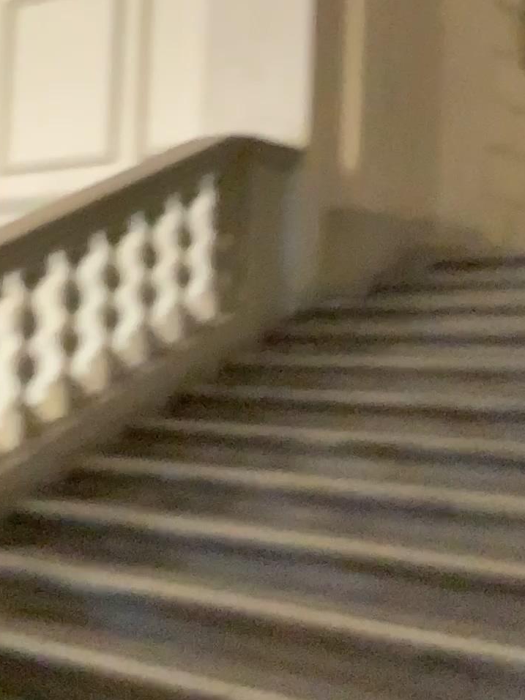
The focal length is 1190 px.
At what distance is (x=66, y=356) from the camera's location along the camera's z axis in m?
4.94

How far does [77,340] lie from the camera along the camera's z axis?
4.98m

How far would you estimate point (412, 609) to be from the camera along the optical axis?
10.9 ft

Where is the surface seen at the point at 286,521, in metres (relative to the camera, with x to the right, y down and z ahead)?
(0.08, 0.56, 3.92)

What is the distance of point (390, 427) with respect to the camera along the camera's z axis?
445 centimetres

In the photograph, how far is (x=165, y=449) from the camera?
15.7 feet

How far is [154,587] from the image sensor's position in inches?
142

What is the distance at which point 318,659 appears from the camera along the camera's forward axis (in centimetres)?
319

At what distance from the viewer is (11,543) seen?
419 cm

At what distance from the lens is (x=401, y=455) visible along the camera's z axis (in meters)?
4.30
